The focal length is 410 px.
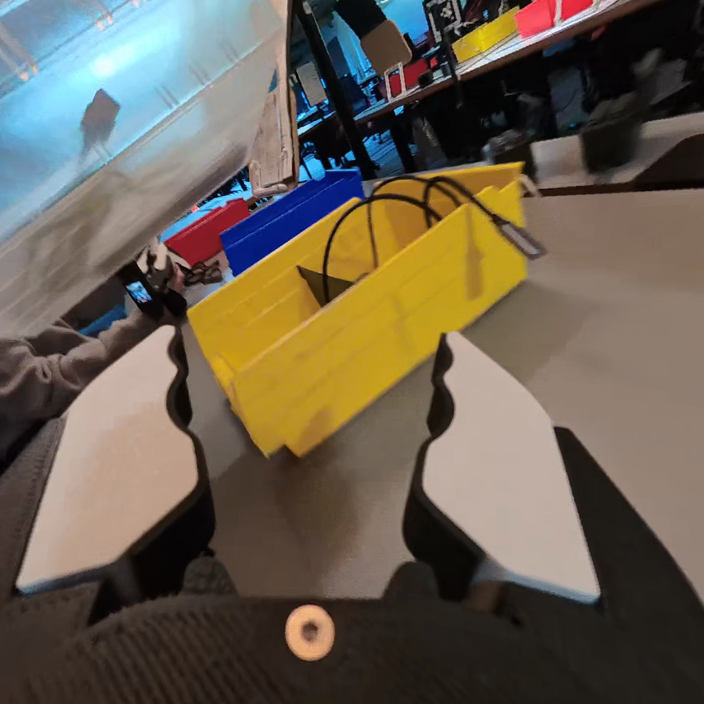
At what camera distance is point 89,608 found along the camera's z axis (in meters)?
0.052

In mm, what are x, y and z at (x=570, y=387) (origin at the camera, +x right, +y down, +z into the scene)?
(137, 23, 281)

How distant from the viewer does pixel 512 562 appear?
66 mm

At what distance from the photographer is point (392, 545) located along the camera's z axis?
0.791 ft

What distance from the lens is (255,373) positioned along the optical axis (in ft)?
0.893

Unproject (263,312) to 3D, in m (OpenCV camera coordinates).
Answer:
(-0.110, -0.047, 0.472)

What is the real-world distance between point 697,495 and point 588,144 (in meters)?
0.431

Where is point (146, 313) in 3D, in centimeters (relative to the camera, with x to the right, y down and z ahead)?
(-44.0, -8.0, 80.9)

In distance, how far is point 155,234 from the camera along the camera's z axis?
29.8 cm

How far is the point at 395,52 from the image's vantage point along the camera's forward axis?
7.619 feet

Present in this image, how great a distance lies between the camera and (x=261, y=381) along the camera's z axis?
0.277 m

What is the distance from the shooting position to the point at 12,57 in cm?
17.6

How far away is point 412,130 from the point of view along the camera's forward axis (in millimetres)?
3112

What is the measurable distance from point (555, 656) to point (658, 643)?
1.5 centimetres

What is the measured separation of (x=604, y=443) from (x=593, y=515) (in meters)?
0.194

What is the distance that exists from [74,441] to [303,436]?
0.811ft

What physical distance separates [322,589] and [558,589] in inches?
8.19
